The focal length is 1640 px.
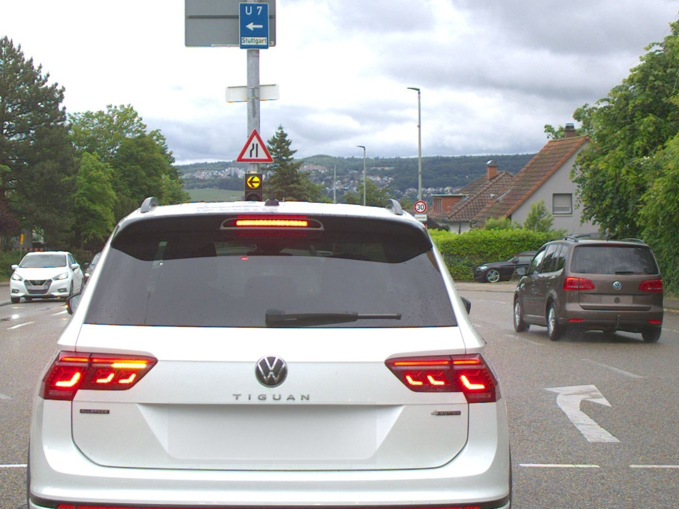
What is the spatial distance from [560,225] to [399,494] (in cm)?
7157

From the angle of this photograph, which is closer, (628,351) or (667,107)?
(628,351)

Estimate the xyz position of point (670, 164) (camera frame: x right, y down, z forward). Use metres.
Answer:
(8.64, -2.33, 43.00)

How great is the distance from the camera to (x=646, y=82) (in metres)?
48.9

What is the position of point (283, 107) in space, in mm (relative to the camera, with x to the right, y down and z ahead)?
(-1210, -3176, 35652)

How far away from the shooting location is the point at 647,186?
1860 inches

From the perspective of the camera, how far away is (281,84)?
1414 inches

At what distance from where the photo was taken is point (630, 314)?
80.8 ft

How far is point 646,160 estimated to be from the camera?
155ft

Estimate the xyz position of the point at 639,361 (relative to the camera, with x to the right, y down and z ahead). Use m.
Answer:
(3.90, 1.39, 21.45)

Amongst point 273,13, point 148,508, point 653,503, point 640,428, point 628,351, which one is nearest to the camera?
point 148,508

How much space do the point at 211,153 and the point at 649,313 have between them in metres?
13.5

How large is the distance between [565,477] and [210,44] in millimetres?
26291

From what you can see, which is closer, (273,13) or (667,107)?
(273,13)

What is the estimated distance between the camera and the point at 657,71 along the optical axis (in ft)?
158

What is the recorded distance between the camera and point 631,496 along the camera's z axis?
10.0 meters

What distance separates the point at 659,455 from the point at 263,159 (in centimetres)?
2424

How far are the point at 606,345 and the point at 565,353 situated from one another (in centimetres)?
247

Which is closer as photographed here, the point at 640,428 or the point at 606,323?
the point at 640,428

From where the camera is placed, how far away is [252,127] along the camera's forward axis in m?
35.6

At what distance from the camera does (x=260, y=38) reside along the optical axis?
35569 millimetres

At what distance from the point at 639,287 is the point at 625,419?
1048 cm

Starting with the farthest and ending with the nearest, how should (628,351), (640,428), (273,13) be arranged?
(273,13), (628,351), (640,428)
